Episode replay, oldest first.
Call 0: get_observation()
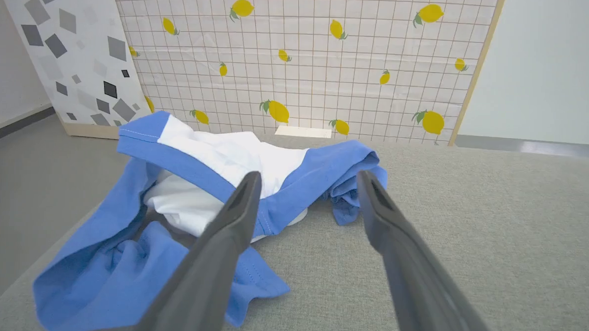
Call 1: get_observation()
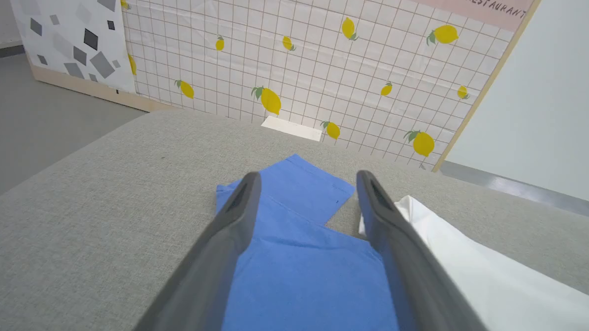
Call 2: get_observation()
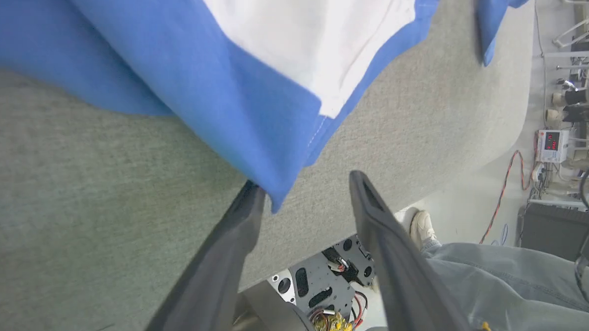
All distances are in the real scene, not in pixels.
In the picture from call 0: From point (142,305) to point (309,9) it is 86.9 cm.
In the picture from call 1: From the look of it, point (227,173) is 31.7 cm from the camera.
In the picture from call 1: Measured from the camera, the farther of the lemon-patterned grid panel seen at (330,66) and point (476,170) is point (476,170).
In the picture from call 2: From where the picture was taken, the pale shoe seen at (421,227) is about 116.2 cm away.
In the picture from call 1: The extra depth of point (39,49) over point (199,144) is 65.1 cm.
